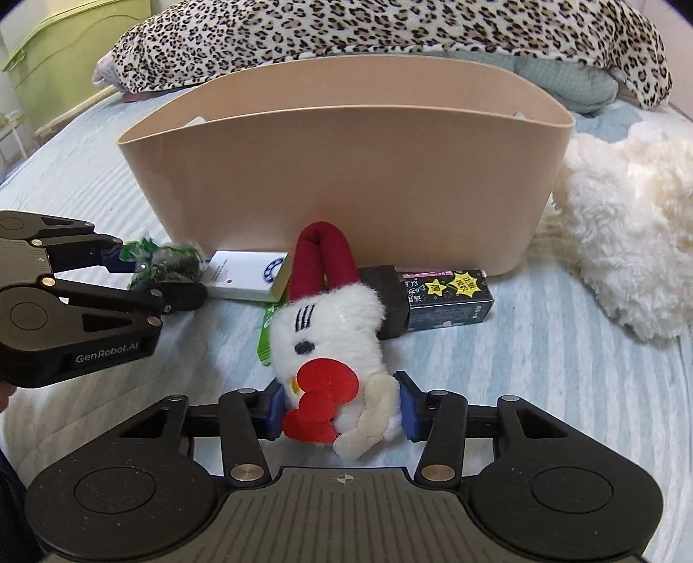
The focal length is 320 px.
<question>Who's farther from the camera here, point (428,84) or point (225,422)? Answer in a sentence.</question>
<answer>Point (428,84) is further.</answer>
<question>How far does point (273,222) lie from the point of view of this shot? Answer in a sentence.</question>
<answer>Its depth is about 180mm.</answer>
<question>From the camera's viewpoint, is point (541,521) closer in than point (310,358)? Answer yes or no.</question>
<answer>Yes.</answer>
